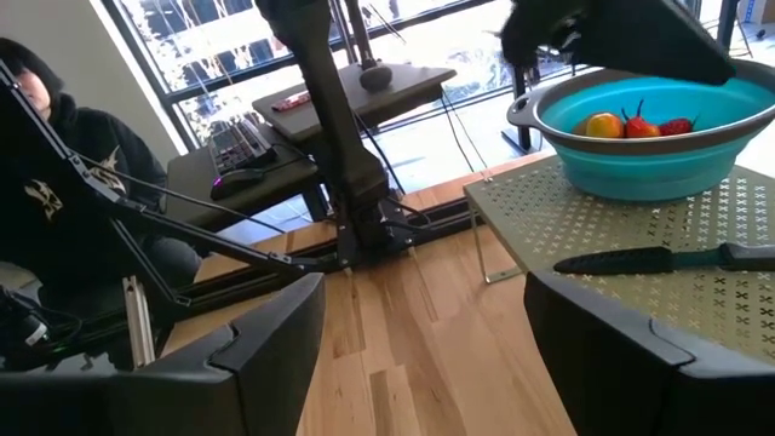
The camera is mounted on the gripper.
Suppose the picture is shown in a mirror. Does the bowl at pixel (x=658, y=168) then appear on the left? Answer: yes
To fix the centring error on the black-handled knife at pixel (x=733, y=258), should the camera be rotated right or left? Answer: right
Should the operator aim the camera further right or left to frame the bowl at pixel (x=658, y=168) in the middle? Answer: right
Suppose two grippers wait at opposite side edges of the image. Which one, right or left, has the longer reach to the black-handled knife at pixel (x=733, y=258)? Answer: left
